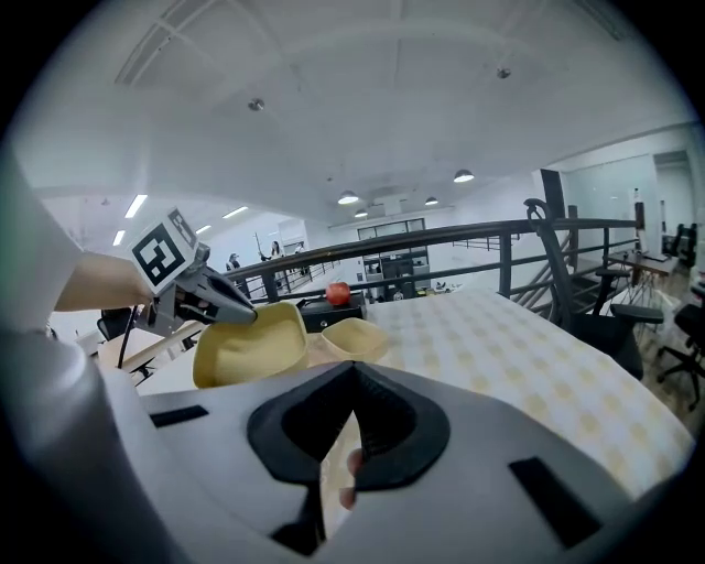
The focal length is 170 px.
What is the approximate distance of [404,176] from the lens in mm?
4747

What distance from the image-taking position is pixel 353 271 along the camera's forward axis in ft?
24.31

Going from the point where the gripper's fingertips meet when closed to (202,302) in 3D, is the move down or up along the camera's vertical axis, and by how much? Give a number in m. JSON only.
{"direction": "up", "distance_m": 0.027}

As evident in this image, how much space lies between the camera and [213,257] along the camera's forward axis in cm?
505.5

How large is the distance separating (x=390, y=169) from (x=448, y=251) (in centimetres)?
418.4

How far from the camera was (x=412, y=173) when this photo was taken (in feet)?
14.97

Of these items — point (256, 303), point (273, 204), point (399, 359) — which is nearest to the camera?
point (399, 359)

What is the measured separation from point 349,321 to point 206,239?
7.40m

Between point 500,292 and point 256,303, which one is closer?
point 500,292

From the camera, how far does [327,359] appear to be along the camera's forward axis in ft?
1.23

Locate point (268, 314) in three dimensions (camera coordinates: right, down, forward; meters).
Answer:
(-0.140, 0.053, 0.250)

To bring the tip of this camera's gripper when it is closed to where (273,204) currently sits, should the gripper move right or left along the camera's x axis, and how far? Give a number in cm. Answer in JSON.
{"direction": "left", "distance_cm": 185.8}

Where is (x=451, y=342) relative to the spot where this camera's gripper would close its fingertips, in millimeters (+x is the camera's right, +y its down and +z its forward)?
(232, 88, 238)

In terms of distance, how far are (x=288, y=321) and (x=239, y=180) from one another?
3444 millimetres

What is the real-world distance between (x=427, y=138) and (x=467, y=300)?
173.89 inches

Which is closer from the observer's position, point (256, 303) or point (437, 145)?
point (256, 303)

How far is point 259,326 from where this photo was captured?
0.25m

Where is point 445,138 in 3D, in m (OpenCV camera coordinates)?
(2.157, -3.399, 2.920)

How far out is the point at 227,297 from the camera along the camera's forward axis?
0.657 ft

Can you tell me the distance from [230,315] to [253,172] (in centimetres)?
369.8

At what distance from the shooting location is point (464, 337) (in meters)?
0.34

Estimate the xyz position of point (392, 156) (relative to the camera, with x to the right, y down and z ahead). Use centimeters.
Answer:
(101.1, -330.1, 375.1)

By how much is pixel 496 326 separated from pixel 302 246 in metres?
5.72

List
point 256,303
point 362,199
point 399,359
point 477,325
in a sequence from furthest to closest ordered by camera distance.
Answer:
point 362,199 → point 256,303 → point 477,325 → point 399,359

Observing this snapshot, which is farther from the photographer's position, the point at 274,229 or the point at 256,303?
the point at 274,229

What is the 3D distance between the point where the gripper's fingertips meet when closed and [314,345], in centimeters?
37.9

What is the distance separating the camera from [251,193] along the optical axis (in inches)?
107.99
